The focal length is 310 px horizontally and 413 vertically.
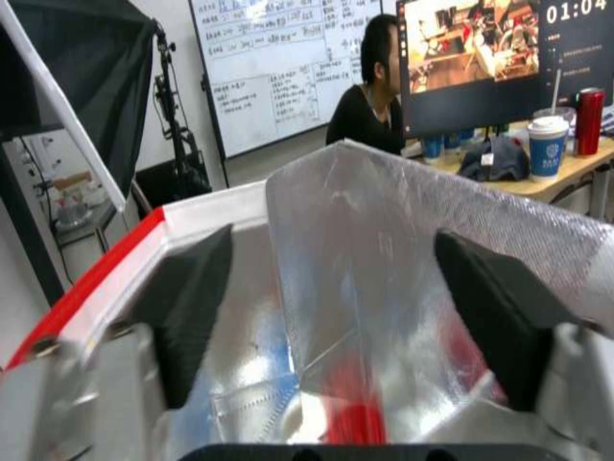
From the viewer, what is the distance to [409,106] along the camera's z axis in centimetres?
118.5

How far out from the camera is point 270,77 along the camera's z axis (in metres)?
2.39

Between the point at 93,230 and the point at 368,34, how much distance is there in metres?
1.51

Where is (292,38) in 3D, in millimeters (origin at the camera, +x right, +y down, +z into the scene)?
(-113, -1144, 2401)

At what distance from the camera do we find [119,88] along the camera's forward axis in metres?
1.00

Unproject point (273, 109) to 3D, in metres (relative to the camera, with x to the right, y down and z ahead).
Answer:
(-0.266, -0.735, 2.444)

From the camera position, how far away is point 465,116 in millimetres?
1165

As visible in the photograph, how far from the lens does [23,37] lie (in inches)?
31.50

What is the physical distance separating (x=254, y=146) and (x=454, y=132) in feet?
5.28

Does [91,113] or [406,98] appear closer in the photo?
[91,113]

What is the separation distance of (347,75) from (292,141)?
63.3 cm

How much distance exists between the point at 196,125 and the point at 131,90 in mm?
1323

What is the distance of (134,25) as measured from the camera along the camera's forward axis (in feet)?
3.41

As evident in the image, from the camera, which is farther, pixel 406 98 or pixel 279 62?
pixel 279 62

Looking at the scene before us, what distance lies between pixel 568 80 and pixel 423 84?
0.47m

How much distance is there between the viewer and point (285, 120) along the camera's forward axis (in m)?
2.50

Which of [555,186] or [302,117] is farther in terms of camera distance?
[302,117]

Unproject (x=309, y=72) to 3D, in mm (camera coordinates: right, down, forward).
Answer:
(22, -984, 2511)

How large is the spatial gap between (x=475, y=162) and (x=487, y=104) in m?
0.20

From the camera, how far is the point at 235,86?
7.544ft

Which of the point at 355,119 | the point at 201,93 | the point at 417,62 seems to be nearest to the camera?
the point at 417,62

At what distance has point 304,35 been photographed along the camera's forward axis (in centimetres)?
243.6

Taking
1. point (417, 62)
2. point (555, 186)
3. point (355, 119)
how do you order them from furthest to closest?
point (355, 119)
point (417, 62)
point (555, 186)
